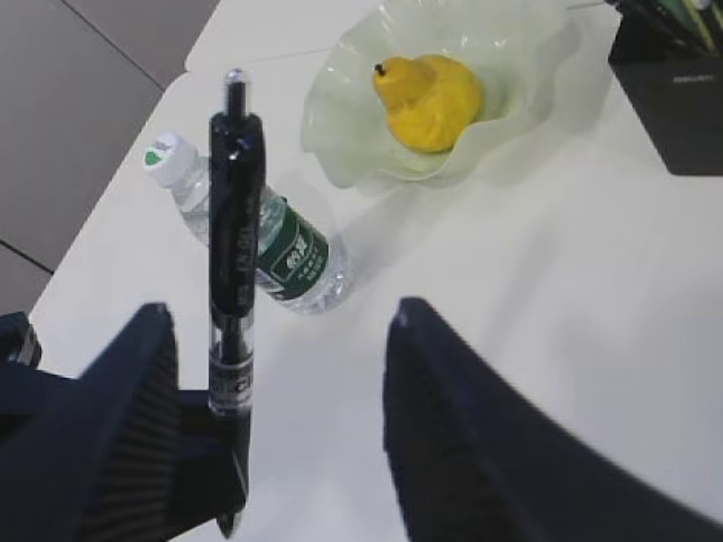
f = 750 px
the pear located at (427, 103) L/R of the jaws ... right
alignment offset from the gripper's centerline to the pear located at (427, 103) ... right 11.8 cm, down 11.3 cm
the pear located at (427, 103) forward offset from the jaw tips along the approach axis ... 41.1 cm
